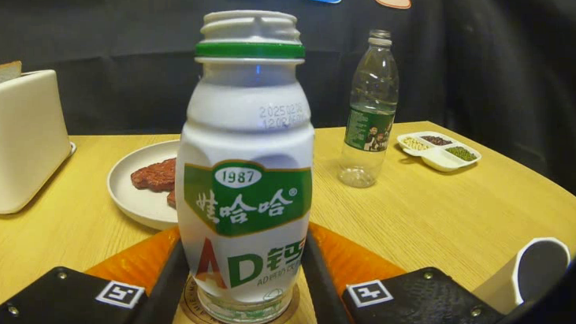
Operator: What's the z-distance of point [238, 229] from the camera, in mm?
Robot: 88
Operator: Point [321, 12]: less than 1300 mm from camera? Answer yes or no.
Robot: yes
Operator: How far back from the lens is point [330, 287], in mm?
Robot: 87
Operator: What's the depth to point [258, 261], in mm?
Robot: 99
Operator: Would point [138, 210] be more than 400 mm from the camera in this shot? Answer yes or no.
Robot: no
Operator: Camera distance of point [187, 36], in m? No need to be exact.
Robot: 0.45
